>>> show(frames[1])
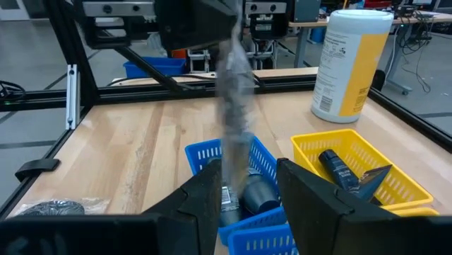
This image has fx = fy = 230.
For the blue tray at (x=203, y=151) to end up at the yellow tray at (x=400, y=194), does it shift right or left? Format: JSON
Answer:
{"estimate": "right"}
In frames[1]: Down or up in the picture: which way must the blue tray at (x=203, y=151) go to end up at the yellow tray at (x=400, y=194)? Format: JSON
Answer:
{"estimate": "down"}
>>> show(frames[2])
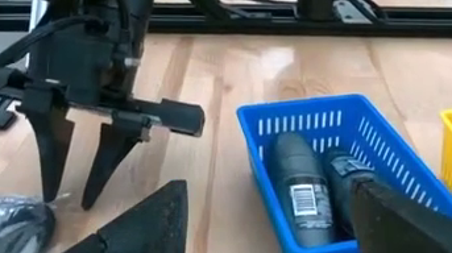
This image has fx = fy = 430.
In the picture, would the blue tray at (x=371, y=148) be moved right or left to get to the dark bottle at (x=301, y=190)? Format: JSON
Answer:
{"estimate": "left"}
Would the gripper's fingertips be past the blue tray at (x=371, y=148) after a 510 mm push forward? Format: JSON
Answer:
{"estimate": true}
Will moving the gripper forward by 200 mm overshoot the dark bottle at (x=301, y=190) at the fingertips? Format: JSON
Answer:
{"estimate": true}
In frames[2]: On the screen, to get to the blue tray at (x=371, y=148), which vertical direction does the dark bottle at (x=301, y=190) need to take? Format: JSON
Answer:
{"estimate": "up"}
